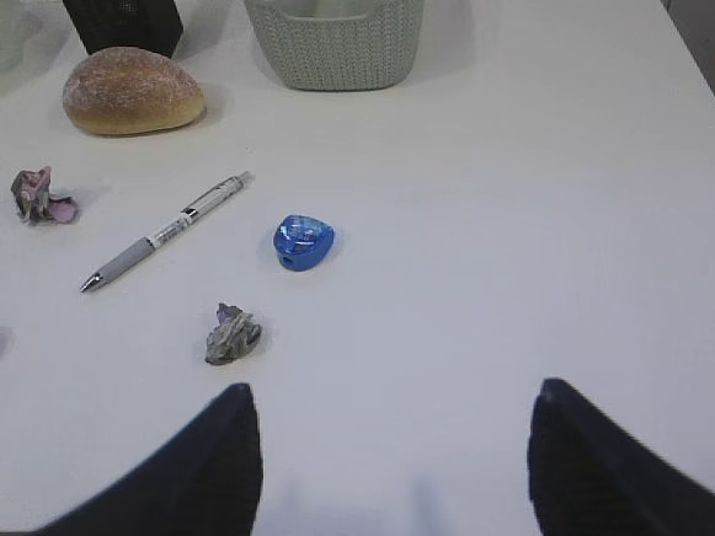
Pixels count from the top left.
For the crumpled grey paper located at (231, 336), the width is 0.028 m.
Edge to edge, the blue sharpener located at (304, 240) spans 0.042 m.
